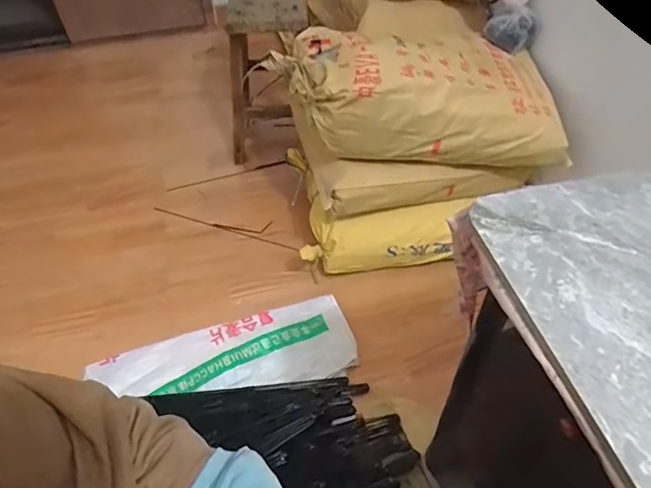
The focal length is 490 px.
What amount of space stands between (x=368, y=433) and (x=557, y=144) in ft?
2.670

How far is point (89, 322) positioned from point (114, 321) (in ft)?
0.211

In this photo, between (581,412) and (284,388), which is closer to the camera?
(581,412)

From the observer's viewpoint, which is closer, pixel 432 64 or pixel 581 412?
pixel 581 412

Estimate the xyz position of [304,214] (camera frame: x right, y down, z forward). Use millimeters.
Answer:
(-66, -93, 1551)

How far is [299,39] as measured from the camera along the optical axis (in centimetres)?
120.1

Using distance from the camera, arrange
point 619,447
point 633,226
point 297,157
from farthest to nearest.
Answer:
point 297,157, point 633,226, point 619,447

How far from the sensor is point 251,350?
4.083ft

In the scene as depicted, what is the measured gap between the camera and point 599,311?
39.7 centimetres

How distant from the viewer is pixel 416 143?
46.07 inches

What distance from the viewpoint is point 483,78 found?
1.188 meters

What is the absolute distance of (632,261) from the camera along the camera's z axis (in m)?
0.431

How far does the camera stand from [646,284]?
415 mm

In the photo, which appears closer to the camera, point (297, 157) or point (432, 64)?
point (432, 64)

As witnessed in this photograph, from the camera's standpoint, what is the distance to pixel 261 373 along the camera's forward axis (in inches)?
47.21

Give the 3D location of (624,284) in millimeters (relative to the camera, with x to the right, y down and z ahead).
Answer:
(251, 34, 416)

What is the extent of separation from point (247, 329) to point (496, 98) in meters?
0.848

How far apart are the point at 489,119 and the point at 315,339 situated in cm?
68.9

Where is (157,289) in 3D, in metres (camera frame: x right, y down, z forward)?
(-0.493, 0.134, 1.453)

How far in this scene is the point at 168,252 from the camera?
60.46 inches

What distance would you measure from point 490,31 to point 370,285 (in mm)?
770

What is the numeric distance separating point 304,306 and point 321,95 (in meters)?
0.549

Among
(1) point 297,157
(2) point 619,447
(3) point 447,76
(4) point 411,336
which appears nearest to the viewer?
(2) point 619,447
